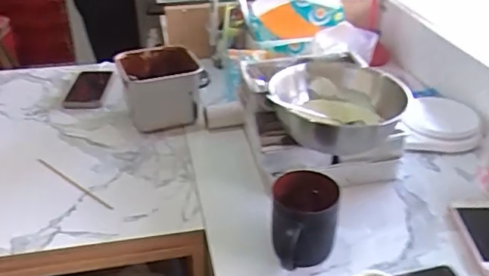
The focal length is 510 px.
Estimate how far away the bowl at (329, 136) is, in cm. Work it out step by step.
Edges: (268, 81), (407, 108)
Real size ~ 20.6 cm
Apparent size = sqrt((407 - 268)**2 + (108 - 81)**2) = 142 px
Depth = focal length * real size / apparent size = 510 * 20.6 / 142 = 74.0 cm
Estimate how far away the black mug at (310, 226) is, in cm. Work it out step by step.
Edges: (305, 170), (305, 267)
Real size ~ 12.0 cm
Apparent size = 267 - 170 = 97 px
Depth = focal length * real size / apparent size = 510 * 12.0 / 97 = 63.1 cm
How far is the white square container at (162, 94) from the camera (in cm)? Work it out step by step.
Edges: (121, 80), (209, 80)
Real size ~ 16.5 cm
Apparent size = 209 - 121 = 88 px
Depth = focal length * real size / apparent size = 510 * 16.5 / 88 = 95.6 cm
